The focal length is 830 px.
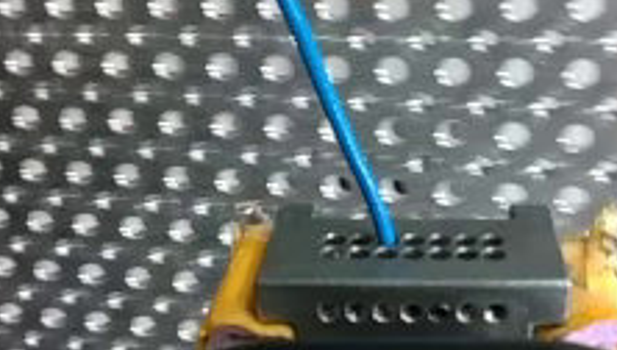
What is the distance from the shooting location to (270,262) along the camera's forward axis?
0.403 ft

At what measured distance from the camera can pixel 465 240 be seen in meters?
0.12

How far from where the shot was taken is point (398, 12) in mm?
264

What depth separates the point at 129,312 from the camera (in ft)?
1.09

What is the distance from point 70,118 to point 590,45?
0.19m

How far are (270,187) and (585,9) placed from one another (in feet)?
0.40

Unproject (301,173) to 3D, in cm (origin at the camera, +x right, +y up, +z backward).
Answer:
(-0.2, 0.0, -29.0)

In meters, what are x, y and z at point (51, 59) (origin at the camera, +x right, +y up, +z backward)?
(-0.091, 0.041, -0.315)

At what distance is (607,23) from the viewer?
0.24 meters

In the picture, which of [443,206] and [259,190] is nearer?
[443,206]

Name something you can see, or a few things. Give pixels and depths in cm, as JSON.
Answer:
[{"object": "connector", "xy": [407, 262], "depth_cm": 11.8}]

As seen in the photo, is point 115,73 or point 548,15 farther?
point 115,73

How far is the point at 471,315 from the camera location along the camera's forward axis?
11.5cm

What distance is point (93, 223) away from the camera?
1.072 feet

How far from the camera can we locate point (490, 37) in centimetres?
25.5

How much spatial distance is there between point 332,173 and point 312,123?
1.8cm

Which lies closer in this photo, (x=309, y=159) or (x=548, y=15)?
(x=548, y=15)

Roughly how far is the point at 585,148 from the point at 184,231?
148 millimetres
